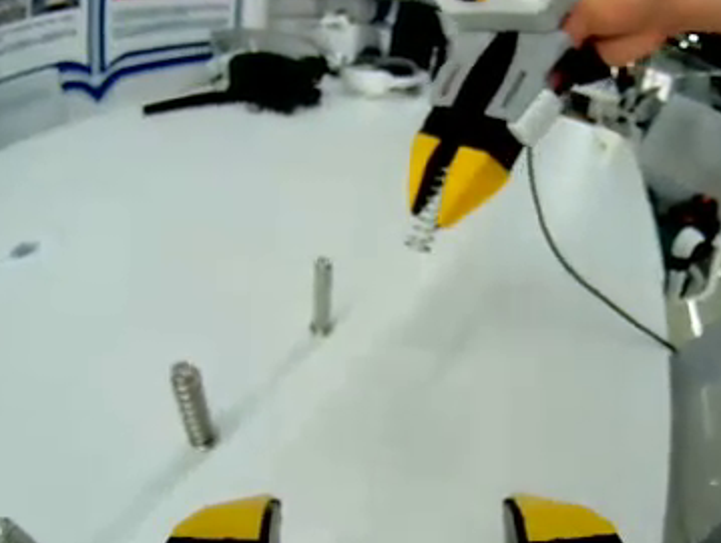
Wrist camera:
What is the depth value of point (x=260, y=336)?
0.29 metres
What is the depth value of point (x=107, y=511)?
0.17 metres
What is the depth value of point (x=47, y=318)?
0.28 metres
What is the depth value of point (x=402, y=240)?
0.43 metres
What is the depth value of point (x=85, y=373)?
0.24 metres
